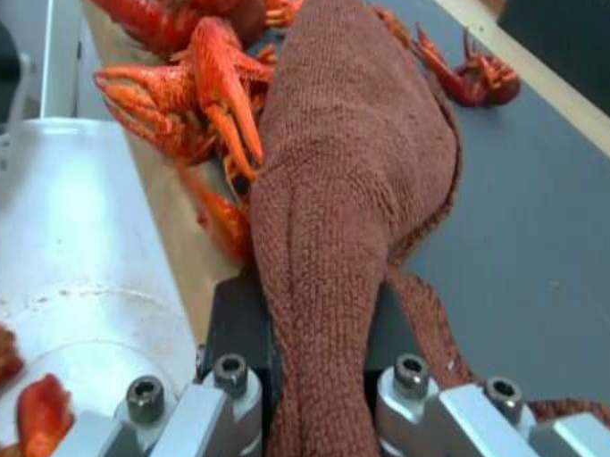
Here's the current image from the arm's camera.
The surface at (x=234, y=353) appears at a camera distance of 9.2 cm.
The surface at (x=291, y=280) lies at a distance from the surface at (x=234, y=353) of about 1.9 cm.
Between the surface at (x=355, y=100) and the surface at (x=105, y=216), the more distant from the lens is the surface at (x=105, y=216).
